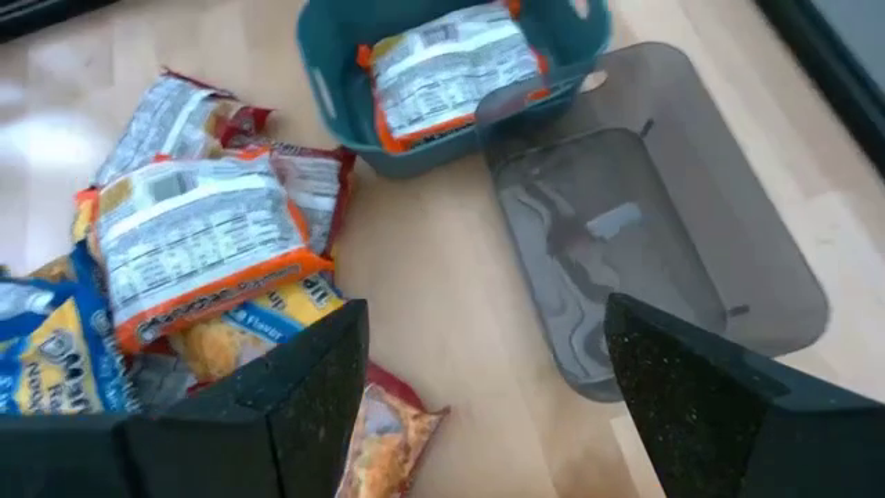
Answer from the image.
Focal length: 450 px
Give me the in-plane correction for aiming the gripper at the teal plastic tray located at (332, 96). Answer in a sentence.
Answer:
The gripper is lined up with the teal plastic tray located at (332, 96) once it moves 9.6 centimeters left and 4.6 centimeters up.
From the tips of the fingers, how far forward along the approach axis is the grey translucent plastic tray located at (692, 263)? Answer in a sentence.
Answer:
In the pointing direction, the distance still to close between the jaws and the grey translucent plastic tray located at (692, 263) is 19.5 centimeters.
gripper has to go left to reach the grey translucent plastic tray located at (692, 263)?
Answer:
no
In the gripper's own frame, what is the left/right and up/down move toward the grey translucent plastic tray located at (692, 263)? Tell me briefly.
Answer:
You'd move 16.5 centimeters right and 6.3 centimeters down.
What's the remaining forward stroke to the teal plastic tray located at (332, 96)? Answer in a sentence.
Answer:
Moving straight along its axis, the tool tip reaches the level of the teal plastic tray located at (332, 96) after 26.3 centimeters.
